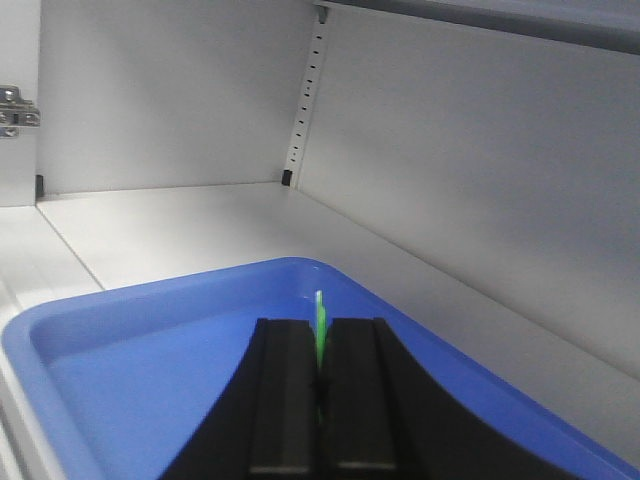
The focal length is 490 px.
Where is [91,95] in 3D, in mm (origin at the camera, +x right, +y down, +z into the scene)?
(-240, -136, 521)

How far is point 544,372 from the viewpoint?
422 millimetres

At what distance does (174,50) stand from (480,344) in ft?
1.477

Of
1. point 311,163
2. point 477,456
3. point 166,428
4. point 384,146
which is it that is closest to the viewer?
point 477,456

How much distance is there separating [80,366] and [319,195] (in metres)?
0.462

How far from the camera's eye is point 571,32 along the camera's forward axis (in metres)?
0.460

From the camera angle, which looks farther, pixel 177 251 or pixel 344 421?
pixel 177 251

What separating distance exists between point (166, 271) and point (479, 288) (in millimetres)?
336

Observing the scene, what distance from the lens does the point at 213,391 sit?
0.307 meters

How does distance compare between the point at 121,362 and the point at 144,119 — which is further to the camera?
the point at 144,119

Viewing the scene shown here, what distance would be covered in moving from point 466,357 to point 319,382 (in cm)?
28.4

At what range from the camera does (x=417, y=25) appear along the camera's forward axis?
0.579m

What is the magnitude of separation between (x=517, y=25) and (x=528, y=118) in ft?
0.304

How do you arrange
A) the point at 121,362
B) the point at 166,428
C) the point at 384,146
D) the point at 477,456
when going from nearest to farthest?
the point at 477,456, the point at 166,428, the point at 121,362, the point at 384,146

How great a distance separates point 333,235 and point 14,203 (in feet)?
1.119

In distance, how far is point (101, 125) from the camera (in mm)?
542

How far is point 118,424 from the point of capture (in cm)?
26.9

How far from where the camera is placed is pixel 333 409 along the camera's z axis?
3.53 inches

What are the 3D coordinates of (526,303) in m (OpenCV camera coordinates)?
(0.216, 0.082, 0.517)

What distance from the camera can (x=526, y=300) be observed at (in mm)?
516

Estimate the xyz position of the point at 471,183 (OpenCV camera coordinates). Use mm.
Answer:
(168, -46, 548)

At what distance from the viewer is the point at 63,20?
1.544 ft

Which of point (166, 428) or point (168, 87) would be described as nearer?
point (166, 428)
